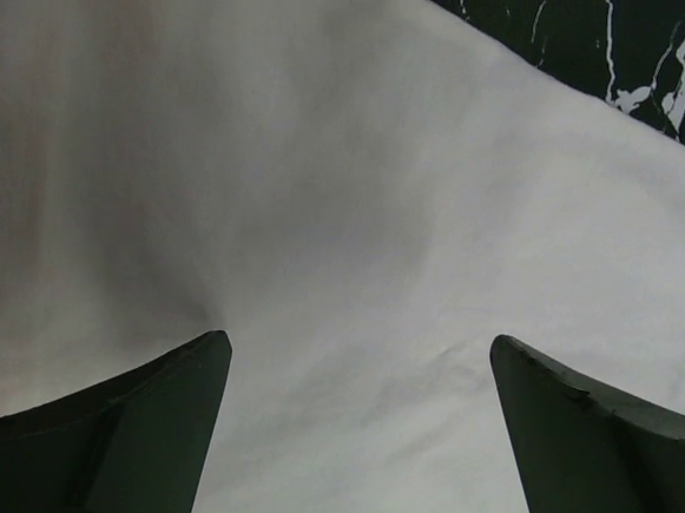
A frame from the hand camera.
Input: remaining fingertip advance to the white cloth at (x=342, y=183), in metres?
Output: 0.045
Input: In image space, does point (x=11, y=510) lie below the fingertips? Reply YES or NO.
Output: YES
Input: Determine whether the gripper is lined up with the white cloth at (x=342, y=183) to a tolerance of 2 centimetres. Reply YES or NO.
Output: NO
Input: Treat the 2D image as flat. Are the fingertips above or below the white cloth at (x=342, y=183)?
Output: below
